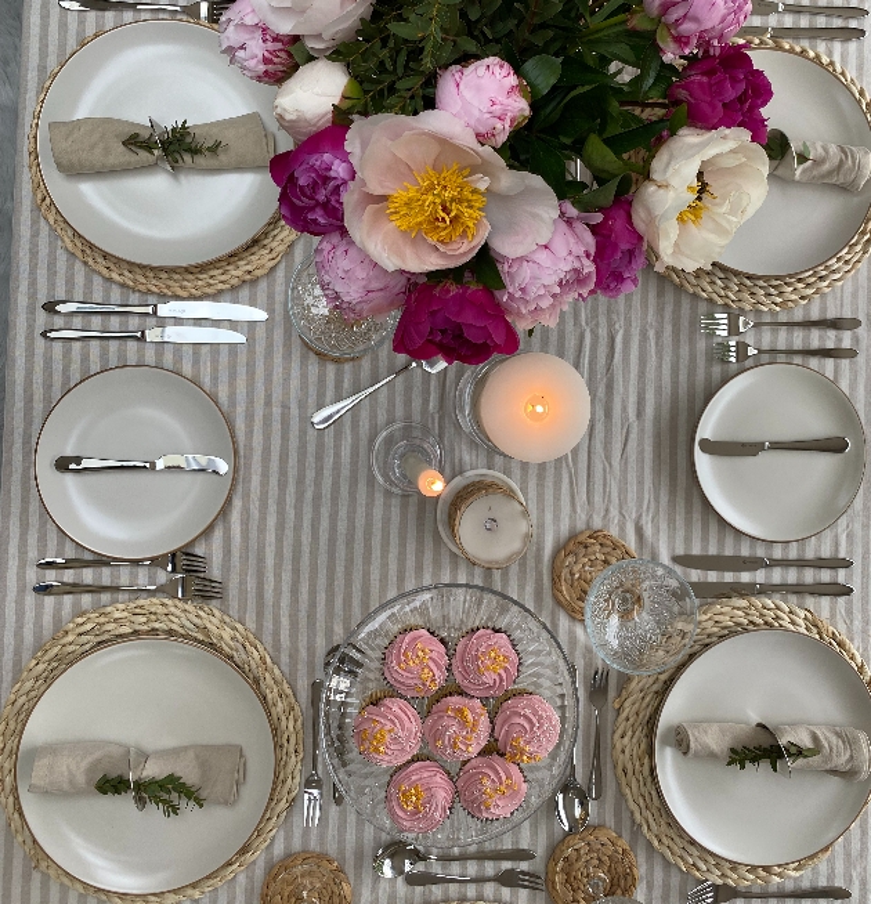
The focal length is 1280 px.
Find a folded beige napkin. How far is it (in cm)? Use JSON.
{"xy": [115, 155], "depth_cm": 132.0}
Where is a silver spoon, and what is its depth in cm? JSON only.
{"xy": [573, 791], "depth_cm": 137.2}
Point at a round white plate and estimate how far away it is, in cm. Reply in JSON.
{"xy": [145, 722], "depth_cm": 134.1}
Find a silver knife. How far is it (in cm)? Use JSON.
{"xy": [159, 310], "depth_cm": 134.9}
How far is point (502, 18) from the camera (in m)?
0.952
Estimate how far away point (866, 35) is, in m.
1.404
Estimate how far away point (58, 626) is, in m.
1.355
